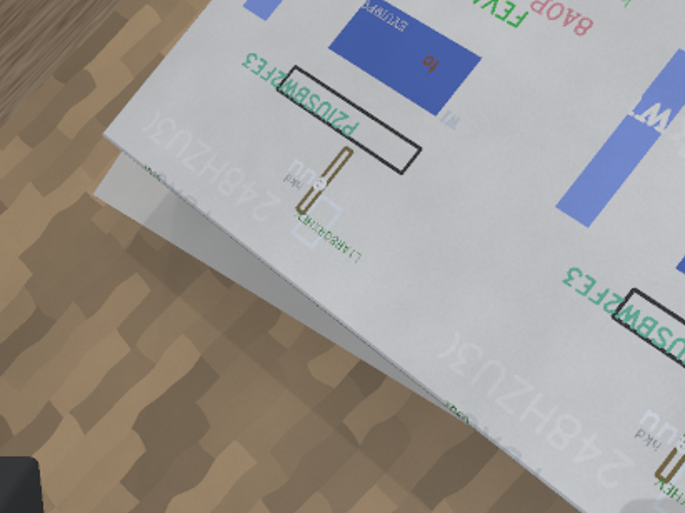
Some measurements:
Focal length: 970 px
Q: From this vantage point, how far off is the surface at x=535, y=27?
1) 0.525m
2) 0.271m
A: 2
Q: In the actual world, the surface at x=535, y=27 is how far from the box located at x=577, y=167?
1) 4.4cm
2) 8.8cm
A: 1
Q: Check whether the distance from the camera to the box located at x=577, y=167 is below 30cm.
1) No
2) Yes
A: 2
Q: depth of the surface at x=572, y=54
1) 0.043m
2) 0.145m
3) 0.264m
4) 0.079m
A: 3
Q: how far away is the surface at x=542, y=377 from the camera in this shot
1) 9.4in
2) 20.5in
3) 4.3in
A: 1
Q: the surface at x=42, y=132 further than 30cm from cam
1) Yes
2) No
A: 1
